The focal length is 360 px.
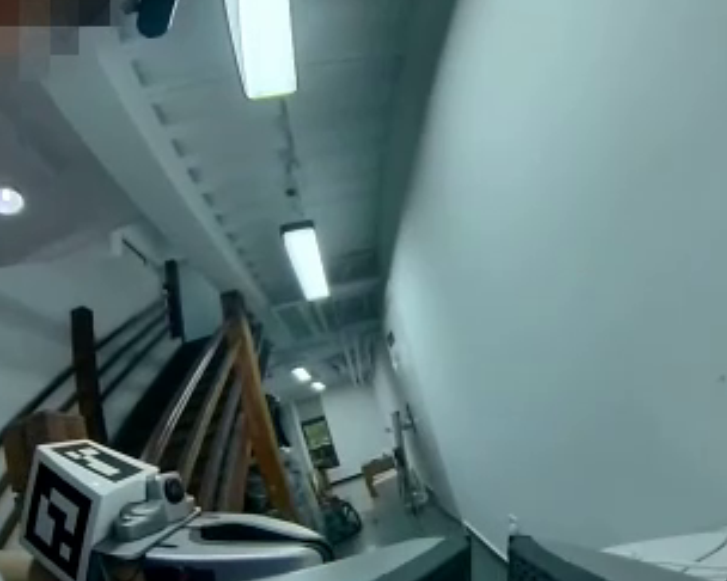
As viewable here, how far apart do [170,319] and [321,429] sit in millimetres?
2374

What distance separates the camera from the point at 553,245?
2.430ft

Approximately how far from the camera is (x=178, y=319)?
185.24 inches

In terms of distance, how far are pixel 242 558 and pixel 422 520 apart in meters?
3.587

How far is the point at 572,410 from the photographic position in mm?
752

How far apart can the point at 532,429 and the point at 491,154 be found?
0.852 m

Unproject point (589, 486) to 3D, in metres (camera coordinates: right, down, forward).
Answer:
(0.558, 0.500, 0.704)

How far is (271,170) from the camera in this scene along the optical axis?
2173 millimetres

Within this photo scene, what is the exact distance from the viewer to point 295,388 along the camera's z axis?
449.2 centimetres

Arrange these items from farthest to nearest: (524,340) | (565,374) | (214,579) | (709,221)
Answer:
(524,340), (565,374), (709,221), (214,579)

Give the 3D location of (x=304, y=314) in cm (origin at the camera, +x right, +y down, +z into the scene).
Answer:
(-60.6, 23.7, 385.6)

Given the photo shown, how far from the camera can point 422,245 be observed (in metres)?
1.840

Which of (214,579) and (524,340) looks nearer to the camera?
(214,579)

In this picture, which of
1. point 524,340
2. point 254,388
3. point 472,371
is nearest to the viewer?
point 524,340

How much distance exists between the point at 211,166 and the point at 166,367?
2750mm

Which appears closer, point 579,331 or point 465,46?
point 579,331

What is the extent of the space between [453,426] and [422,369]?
0.566m

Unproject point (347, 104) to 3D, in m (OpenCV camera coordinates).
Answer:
(-0.113, -0.934, 1.826)

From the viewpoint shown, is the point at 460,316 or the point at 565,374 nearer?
the point at 565,374

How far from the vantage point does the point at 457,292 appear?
1.444 m

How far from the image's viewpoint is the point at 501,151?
0.903 m

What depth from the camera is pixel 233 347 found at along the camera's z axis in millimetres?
2576

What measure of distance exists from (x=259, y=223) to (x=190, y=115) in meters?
0.997
